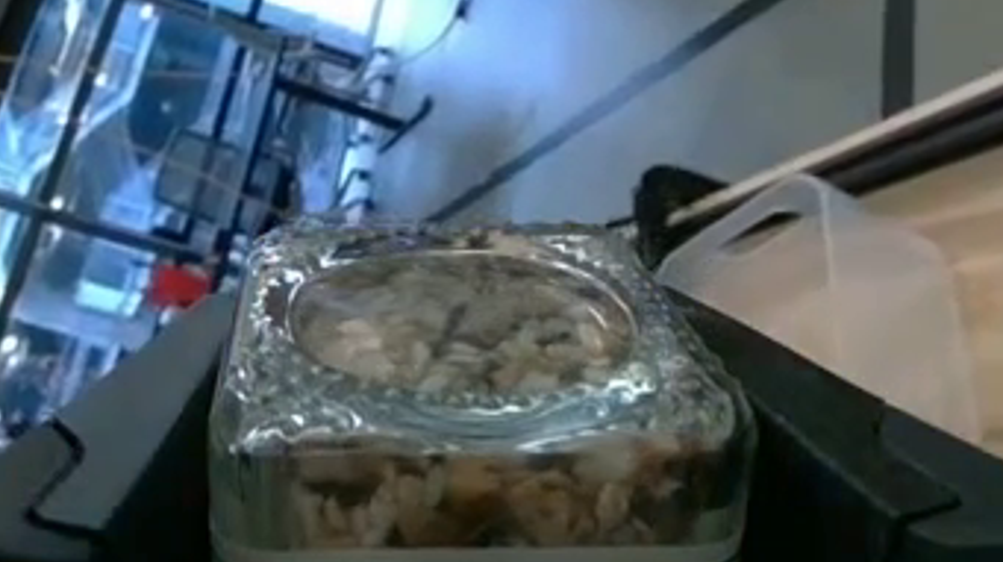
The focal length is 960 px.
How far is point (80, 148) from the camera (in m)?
4.603
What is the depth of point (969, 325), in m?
0.441
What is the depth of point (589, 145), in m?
2.914
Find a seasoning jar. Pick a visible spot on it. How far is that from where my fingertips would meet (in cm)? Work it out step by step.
Where the fingertips would meet: at (458, 345), depth ≈ 10.9 cm
Seasoning jar: at (483, 436), depth ≈ 7.1 cm
Forward = object depth - fingertip depth = 7.1 - 10.9 = -3.8 cm
Right of the fingertips ≈ -0.2 cm
Down from the fingertips ≈ 0.0 cm
Distance = √(forward² + right² + down²) = √((-3.8)² + (-0.2)² + 0.0²) = 3.8 cm
